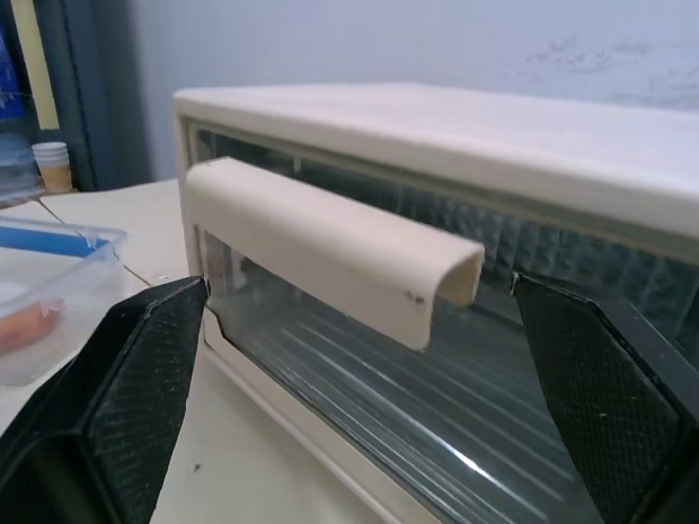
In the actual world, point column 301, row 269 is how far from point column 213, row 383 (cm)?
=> From point column 301, row 269 to point column 213, row 383 it is 19.2 centimetres.
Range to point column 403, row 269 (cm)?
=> Looking through the camera, point column 403, row 269 is about 12.1 centimetres away.
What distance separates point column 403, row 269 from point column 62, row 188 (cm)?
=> Taking depth into account, point column 403, row 269 and point column 62, row 188 are 114.2 centimetres apart.
